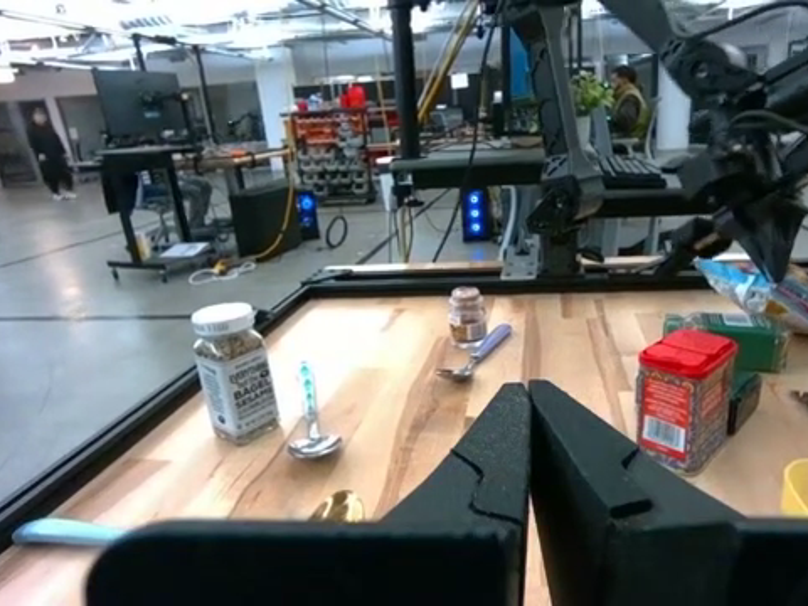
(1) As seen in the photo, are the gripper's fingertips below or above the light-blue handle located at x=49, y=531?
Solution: above
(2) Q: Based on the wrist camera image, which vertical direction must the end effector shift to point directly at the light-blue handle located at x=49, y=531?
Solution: down
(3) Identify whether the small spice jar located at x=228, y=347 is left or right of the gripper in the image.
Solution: left
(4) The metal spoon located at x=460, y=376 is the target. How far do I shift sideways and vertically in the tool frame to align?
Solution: left 0.025 m; down 0.183 m
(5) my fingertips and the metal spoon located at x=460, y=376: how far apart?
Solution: approx. 0.413 m
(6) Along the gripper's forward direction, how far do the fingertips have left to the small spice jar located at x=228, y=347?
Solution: approx. 0.291 m
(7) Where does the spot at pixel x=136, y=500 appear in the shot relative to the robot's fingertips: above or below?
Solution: below
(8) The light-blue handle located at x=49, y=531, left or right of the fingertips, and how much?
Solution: left 0.282 m
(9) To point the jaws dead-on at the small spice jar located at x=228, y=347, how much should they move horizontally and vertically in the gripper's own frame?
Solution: left 0.204 m; down 0.118 m
